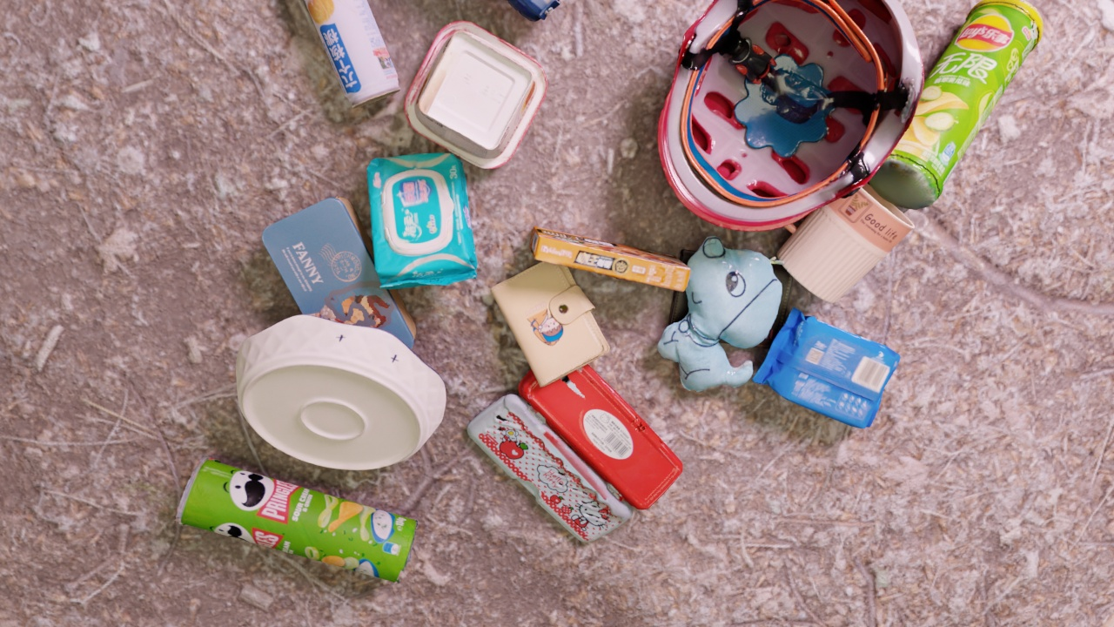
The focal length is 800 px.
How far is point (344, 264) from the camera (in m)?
0.757
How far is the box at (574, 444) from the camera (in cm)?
85.8
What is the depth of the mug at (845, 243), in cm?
80.1
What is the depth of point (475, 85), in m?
0.669
